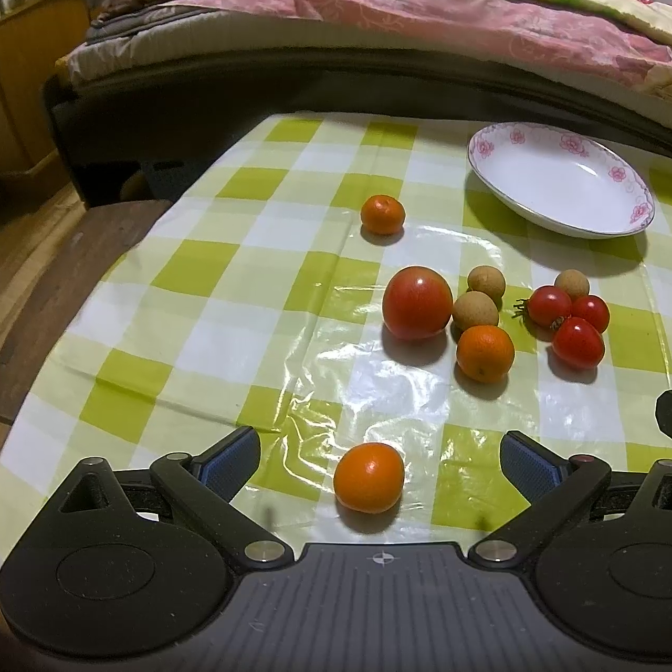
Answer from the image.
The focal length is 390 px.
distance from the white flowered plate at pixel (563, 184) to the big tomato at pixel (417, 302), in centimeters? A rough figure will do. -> ~24 centimeters
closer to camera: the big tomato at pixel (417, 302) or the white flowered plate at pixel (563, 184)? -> the big tomato
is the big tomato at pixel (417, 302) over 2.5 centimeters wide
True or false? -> true
